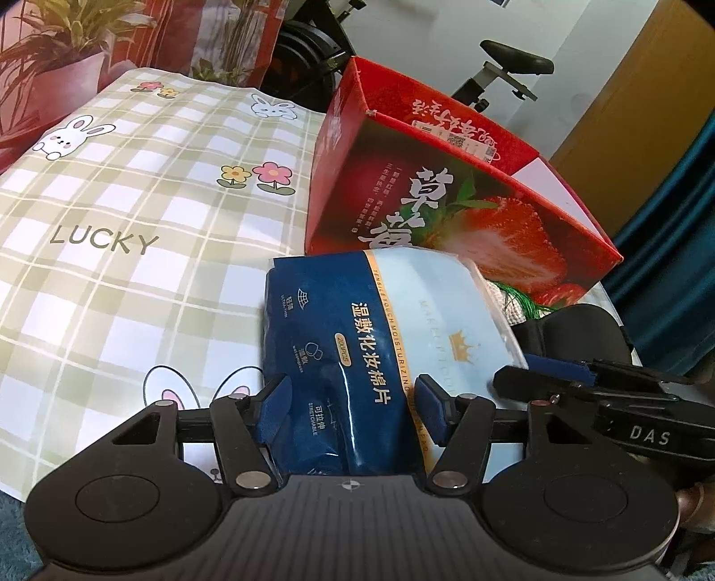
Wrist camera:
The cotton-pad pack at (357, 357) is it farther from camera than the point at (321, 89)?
no
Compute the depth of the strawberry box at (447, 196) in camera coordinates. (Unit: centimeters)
22.2 cm
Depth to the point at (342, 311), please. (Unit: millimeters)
173 mm
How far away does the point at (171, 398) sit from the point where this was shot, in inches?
6.3 in
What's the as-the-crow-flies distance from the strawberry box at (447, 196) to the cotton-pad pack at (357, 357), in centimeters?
13.5 cm
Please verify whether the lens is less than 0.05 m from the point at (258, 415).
no
